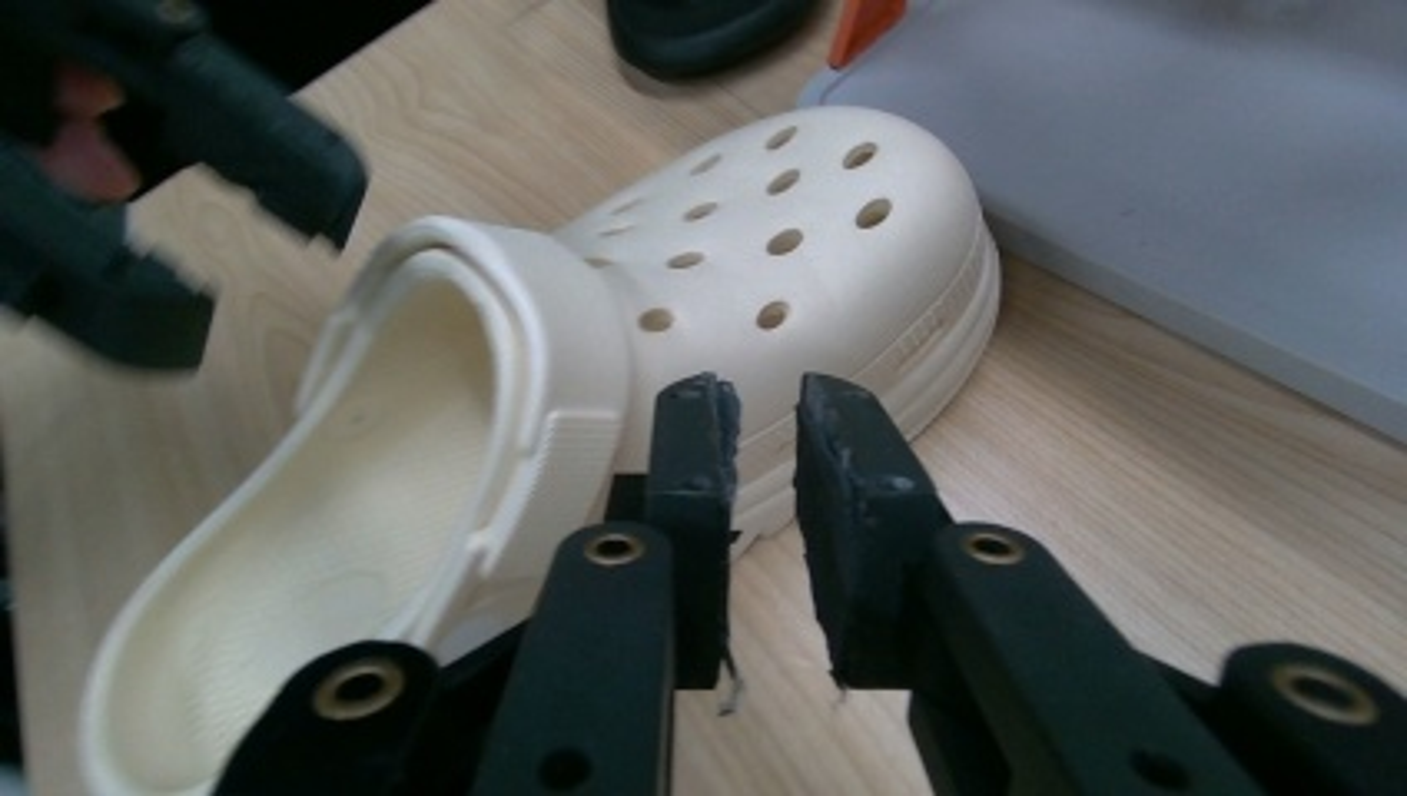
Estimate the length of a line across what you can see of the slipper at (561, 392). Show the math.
Real size ≈ 23.1 cm
Edges: (146, 580), (978, 205)
Size in the image = sqrt((978 - 146)^2 + (580 - 205)^2) = 913 px
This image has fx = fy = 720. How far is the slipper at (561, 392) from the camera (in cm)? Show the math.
Depth = focal length * real size / size in the image = 720 * 23.1 / 913 = 18.2 cm
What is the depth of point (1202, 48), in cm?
24.3
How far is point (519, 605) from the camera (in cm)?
13.9
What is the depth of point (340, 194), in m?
0.139
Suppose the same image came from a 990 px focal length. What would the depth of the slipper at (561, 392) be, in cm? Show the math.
Depth = focal length * real size / size in the image = 990 * 23.1 / 913 = 25.0 cm
